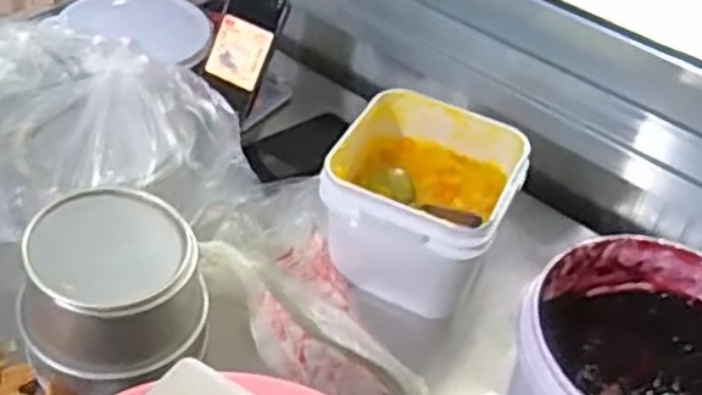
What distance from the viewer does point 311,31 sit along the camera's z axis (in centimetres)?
110.8

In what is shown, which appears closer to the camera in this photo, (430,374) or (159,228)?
(159,228)

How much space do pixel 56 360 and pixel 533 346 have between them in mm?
380

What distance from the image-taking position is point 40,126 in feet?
2.785

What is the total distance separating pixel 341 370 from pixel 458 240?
0.498ft

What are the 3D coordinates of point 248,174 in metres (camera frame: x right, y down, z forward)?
(-0.111, -0.024, 0.906)

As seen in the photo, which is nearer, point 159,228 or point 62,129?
point 159,228

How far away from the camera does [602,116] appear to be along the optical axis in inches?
35.98

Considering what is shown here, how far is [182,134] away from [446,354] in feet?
1.153

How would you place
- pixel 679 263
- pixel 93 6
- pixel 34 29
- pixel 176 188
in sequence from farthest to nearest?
1. pixel 93 6
2. pixel 34 29
3. pixel 176 188
4. pixel 679 263

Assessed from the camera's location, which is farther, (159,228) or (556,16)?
(556,16)

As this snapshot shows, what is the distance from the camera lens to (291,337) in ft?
2.459

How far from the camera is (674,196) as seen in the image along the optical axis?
886 millimetres

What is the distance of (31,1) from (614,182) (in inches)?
31.35

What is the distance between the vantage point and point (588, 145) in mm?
926

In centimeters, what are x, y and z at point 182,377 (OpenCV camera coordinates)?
(-12.0, 12.8, 60.3)

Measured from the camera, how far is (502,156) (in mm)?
853

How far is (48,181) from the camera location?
796mm

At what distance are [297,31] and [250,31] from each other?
0.171 meters

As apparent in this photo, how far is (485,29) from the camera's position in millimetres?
953

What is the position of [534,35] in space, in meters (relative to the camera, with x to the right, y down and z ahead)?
(0.201, -0.177, 0.925)

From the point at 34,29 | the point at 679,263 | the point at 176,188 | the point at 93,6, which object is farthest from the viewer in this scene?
the point at 93,6

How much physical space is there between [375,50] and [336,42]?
0.058 metres
